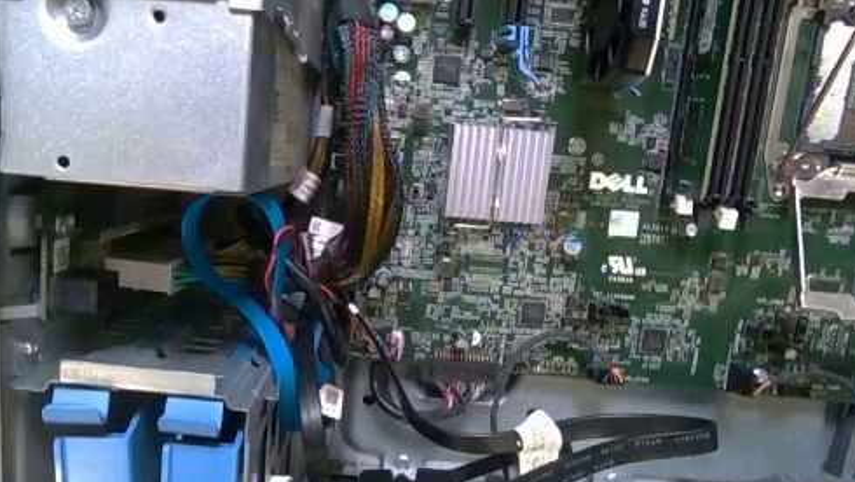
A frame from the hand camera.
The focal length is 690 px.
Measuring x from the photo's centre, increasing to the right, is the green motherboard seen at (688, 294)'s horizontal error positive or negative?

Positive.

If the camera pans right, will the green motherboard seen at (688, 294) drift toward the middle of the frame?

Yes.

